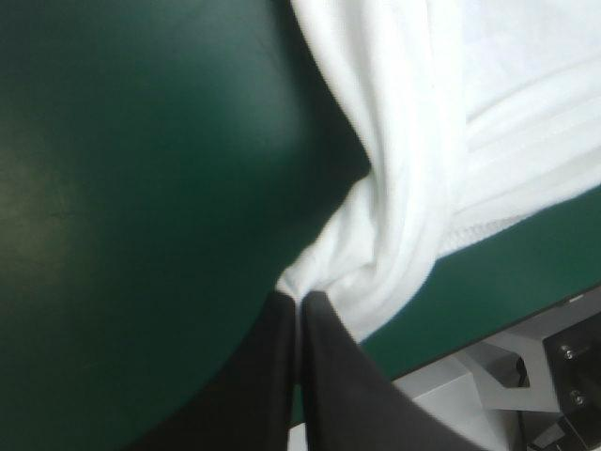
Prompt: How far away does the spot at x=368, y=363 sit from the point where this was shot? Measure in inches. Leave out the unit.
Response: 3.3

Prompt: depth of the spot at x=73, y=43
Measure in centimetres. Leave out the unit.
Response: 15.1

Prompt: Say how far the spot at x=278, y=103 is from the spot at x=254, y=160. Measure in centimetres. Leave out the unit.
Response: 2.2

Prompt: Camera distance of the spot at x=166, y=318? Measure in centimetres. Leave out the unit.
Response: 18.4

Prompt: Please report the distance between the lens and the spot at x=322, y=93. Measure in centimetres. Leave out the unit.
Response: 17.1

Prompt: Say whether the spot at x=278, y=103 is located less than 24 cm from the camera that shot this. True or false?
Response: true

